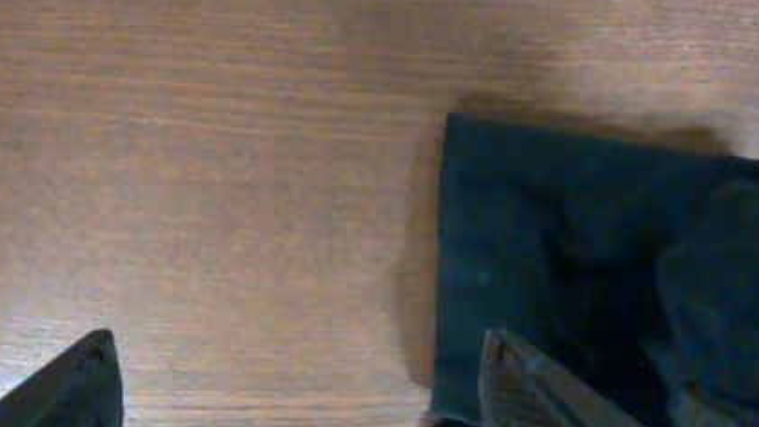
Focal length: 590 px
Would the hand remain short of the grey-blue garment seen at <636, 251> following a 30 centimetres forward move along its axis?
no
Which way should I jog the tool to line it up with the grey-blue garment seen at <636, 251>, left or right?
right
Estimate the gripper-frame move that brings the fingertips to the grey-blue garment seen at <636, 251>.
right: 16.2 centimetres, down: 9.8 centimetres, forward: 16.5 centimetres
